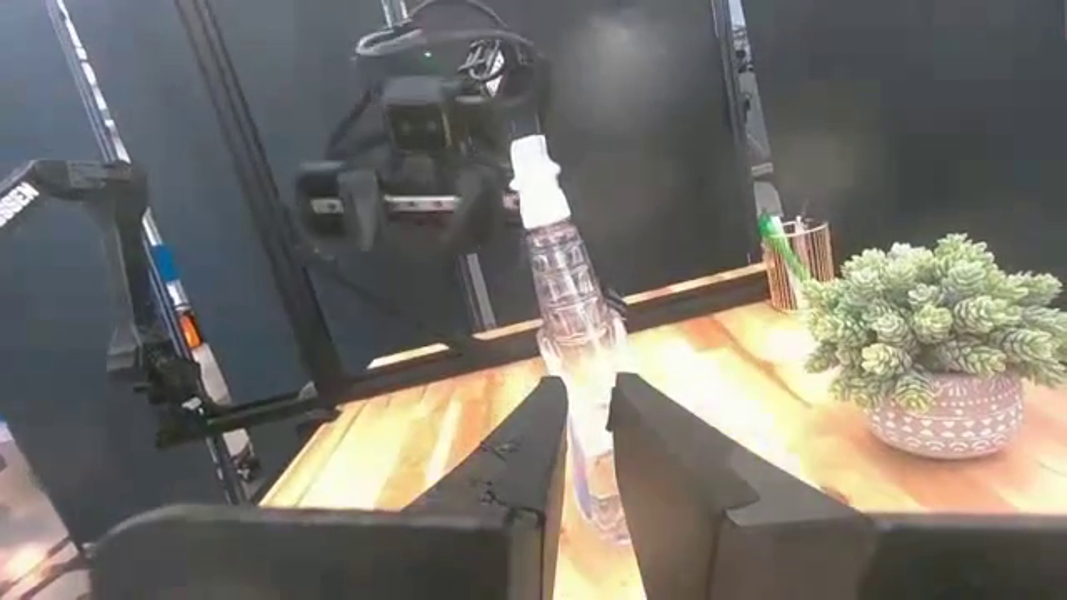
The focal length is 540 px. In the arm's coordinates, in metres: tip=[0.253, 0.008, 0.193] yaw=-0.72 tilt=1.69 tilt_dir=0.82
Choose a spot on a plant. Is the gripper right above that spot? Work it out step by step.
Plant: at (924, 314)
Going straight down, the gripper lands: below the picture
Offset right in the picture: about 0.207 m
Offset up in the picture: about 0.212 m
Picture right, in the arm's axes = (cos(yaw), sin(yaw)) = (cos(-0.72), sin(-0.72)) = (0.752, -0.659)
Picture up, in the arm's axes = (-sin(yaw), cos(yaw)) = (0.659, 0.752)
Move = offset right * picture right + offset up * picture up = 0.207 * (0.752, -0.659) + 0.212 * (0.659, 0.752) = (0.295, 0.023) m
Goal = tip + move = (0.253, 0.008) + (0.295, 0.023) = (0.548, 0.031) m
Length of the move = sqrt(0.295^2 + 0.023^2) = 0.296 m
Lined up (within 0.02 m)? 0.296 >= 0.02, so no
